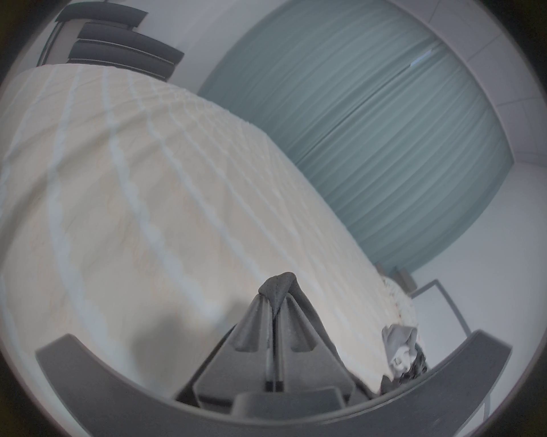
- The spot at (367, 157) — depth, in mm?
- Approx. 1108 millimetres
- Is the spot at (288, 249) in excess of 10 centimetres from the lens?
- Yes
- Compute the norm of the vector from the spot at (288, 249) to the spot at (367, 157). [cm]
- Approx. 131.7 centimetres
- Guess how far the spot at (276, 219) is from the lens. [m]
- Approx. 0.293 metres
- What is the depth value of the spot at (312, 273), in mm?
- Approx. 266 millimetres
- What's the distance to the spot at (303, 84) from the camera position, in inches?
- Approx. 42.5 inches
